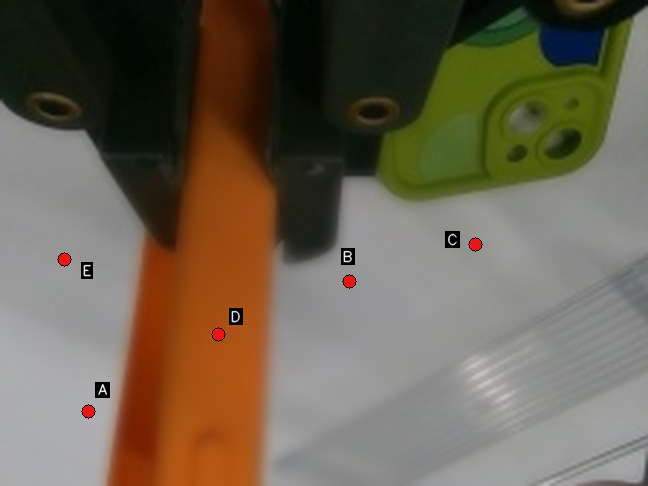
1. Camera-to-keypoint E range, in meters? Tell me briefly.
About 0.236 meters.
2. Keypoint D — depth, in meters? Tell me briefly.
Depth: 0.072 meters.
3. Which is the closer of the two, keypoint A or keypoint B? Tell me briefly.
Keypoint B sits closer.
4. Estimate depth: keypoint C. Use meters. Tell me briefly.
0.257 meters or so.
